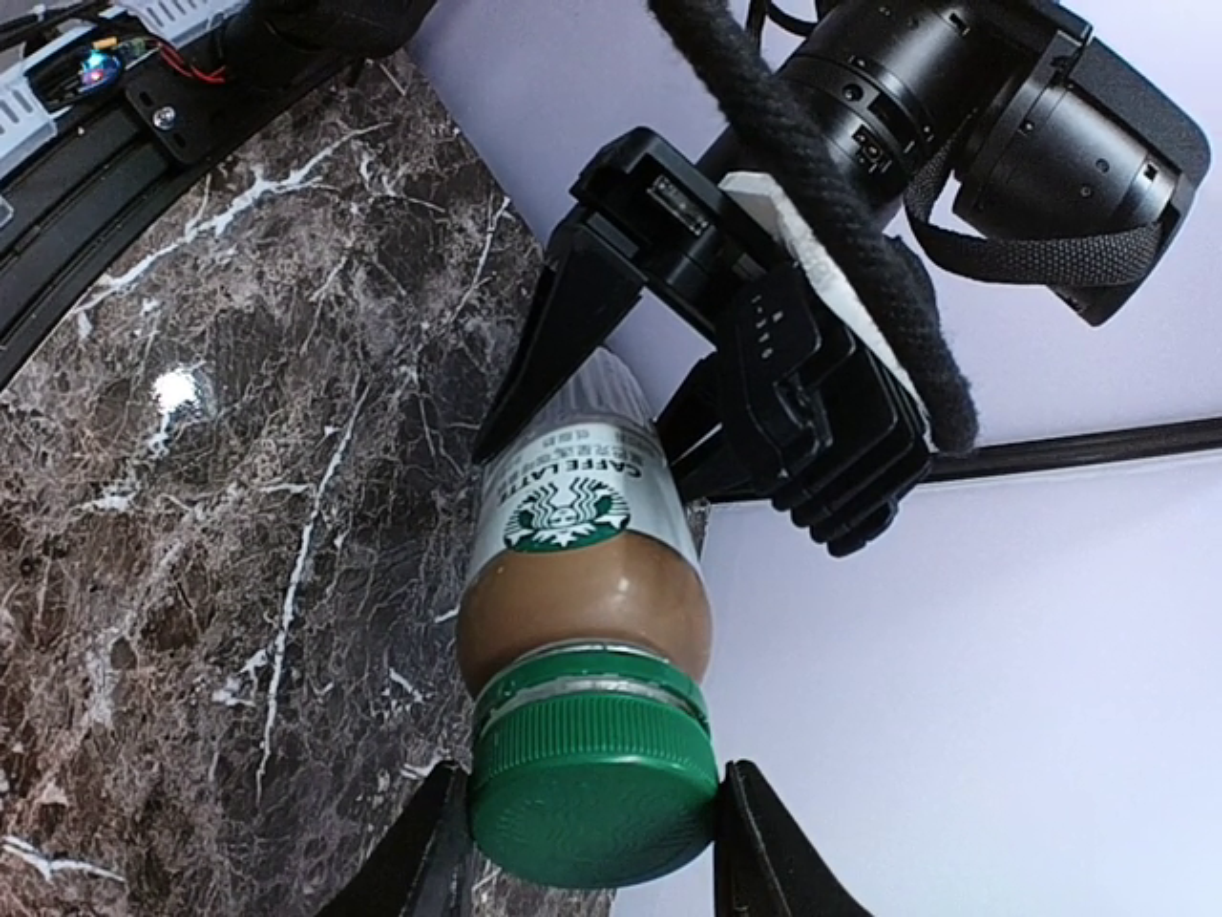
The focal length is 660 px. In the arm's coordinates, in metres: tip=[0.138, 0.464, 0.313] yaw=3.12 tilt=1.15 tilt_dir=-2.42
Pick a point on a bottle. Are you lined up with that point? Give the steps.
Bottle: at (583, 612)
Spot straight below the gripper: (595, 792)
Offset right in the picture: about 0.005 m
Offset up in the picture: about 0.029 m
Picture right, in the arm's axes = (cos(yaw), sin(yaw)) = (cos(3.12), sin(3.12)) = (-1.000, 0.022)
Picture up, in the arm's axes = (-sin(yaw), cos(yaw)) = (-0.022, -1.000)
Move = offset right * picture right + offset up * picture up = 0.005 * (-1.000, 0.022) + 0.029 * (-0.022, -1.000) = (-0.006, -0.029) m
Target = tip + move = (0.138, 0.464) + (-0.006, -0.029) = (0.132, 0.435) m
Distance to move = sqrt((-0.006)^2 + (-0.029)^2) = 0.030 m
Lined up (within 0.02 m)? 0.030 >= 0.02, so no
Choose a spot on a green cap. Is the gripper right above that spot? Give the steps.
Green cap: at (596, 782)
Spot straight below the gripper: (595, 792)
Offset right in the picture: about -0.010 m
Offset up in the picture: about 0.005 m
Picture right, in the arm's axes = (cos(yaw), sin(yaw)) = (cos(3.12), sin(3.12)) = (-1.000, 0.022)
Picture up, in the arm's axes = (-sin(yaw), cos(yaw)) = (-0.022, -1.000)
Move = offset right * picture right + offset up * picture up = -0.010 * (-1.000, 0.022) + 0.005 * (-0.022, -1.000) = (0.010, -0.005) m
Target = tip + move = (0.138, 0.464) + (0.010, -0.005) = (0.148, 0.459) m
Distance to move = sqrt(0.010^2 + (-0.005)^2) = 0.011 m
Lined up (within 0.02 m)? 0.011 < 0.02, so yes
